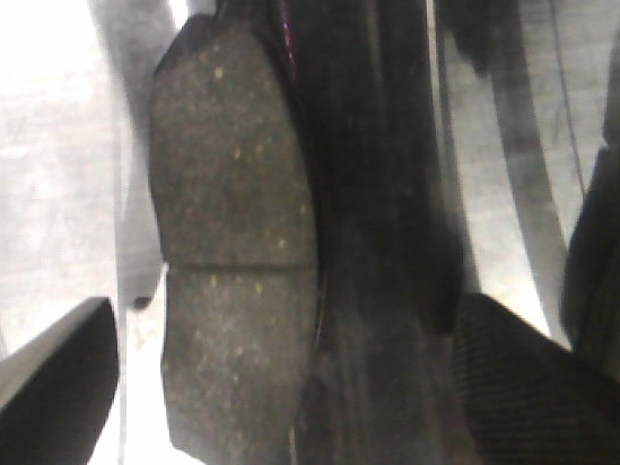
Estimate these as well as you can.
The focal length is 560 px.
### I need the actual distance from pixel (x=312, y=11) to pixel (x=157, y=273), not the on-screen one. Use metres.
about 0.068 m

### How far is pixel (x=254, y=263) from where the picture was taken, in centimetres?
about 12.2 cm

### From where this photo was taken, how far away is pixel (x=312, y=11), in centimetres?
about 11.1 cm

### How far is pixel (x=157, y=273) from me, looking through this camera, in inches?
about 5.1 in

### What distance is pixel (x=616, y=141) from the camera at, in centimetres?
about 11.9 cm

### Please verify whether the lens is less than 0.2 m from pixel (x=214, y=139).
yep

